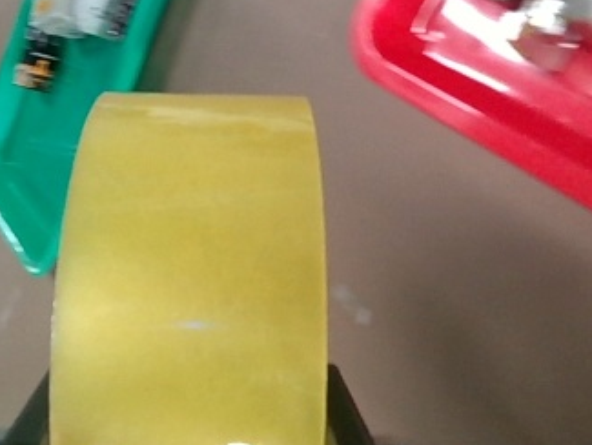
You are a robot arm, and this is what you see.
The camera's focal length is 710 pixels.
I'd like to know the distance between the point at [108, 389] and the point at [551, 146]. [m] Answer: 0.249 meters
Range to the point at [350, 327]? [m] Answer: 0.412 meters
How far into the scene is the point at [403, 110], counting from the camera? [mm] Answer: 402 millimeters
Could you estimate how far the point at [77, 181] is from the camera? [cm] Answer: 14.1 centimeters
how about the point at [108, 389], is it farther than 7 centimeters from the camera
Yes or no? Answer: yes
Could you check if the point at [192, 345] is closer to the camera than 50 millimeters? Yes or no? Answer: no
